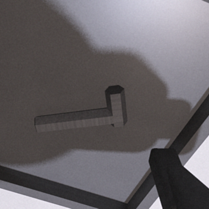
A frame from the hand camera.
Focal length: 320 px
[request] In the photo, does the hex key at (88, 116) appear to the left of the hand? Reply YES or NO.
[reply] NO.
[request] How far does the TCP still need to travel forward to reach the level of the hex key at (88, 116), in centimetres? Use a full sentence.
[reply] The fingertips would come level with the hex key at (88, 116) after a forward move of 1.0 centimetres.
